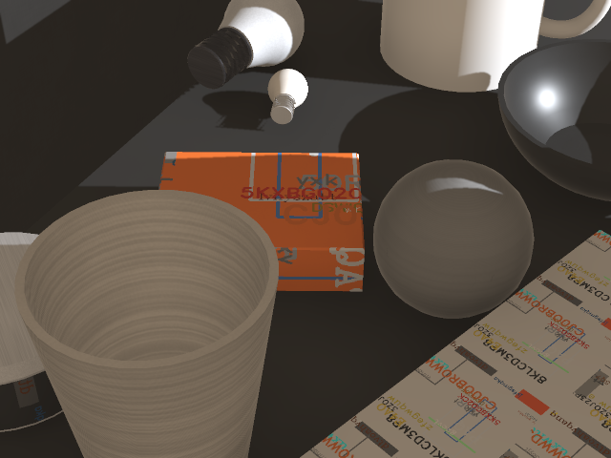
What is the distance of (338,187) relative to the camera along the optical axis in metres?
0.485

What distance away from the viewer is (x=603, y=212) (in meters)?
0.513

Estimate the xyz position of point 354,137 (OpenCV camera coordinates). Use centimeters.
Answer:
(2.6, -4.8, 55.8)

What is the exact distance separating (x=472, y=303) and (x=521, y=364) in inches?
1.46

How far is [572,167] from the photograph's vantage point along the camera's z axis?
0.482m

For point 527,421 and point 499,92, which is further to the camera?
point 499,92

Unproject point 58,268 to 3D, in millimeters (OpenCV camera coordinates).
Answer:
(-84, 13, 361)

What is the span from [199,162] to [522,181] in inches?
6.38

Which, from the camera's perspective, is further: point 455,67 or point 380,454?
point 455,67

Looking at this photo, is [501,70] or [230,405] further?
[501,70]

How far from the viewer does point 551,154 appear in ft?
1.590

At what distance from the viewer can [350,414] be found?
1.367 ft

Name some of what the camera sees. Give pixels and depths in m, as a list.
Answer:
- ball (452, 239): 0.413 m

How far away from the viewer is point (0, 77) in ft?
3.126

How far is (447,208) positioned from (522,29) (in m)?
0.201

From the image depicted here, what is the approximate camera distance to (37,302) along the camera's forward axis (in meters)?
0.346

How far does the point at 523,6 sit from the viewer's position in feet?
1.861

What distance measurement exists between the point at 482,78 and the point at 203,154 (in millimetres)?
175
